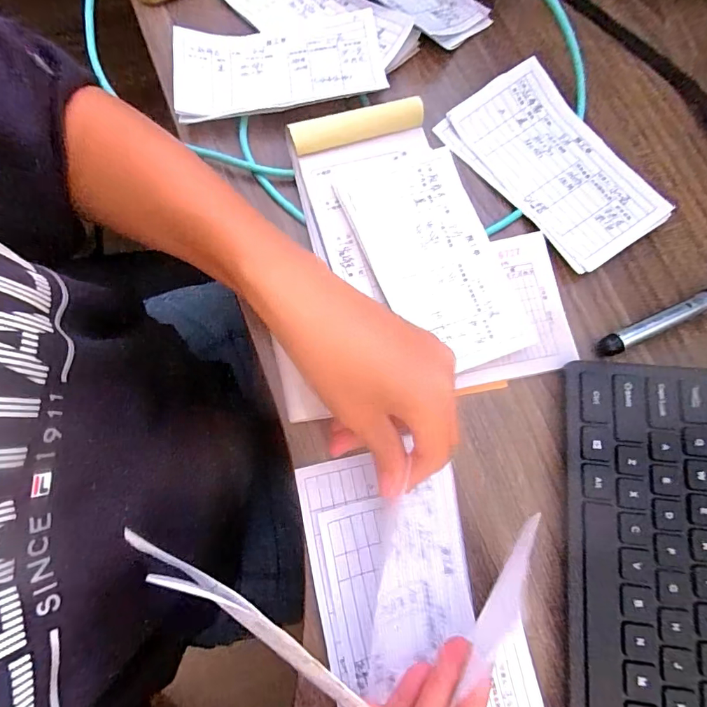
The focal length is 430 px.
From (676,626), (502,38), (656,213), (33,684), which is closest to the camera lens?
(33,684)

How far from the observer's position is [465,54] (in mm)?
334

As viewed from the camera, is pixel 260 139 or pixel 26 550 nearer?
pixel 26 550

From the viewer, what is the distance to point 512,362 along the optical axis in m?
0.279

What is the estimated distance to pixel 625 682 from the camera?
22.9 centimetres

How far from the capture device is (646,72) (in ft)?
1.087

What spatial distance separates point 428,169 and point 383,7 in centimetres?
14.0

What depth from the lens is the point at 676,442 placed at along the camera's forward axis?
252 mm

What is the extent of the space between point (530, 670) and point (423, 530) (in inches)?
3.84

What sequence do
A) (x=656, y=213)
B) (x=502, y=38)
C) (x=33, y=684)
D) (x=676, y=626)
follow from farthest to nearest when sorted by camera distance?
(x=502, y=38), (x=656, y=213), (x=676, y=626), (x=33, y=684)

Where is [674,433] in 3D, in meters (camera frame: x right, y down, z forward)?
(0.188, 0.047, 0.253)

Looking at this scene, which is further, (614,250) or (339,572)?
(614,250)

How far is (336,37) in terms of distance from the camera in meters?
0.322

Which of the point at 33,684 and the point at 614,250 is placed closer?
the point at 33,684

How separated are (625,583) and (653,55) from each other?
378mm

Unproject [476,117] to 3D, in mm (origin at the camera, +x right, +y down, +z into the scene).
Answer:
(90, -173, 315)

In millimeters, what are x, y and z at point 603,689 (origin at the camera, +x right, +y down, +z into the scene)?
(133, 179, 230)

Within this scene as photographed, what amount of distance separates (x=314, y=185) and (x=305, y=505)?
0.209 m

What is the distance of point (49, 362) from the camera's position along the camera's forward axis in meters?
0.169

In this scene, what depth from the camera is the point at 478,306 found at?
0.914ft

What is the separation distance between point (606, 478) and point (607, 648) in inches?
3.52

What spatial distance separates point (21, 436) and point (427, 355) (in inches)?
6.38

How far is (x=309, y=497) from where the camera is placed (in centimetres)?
25.8
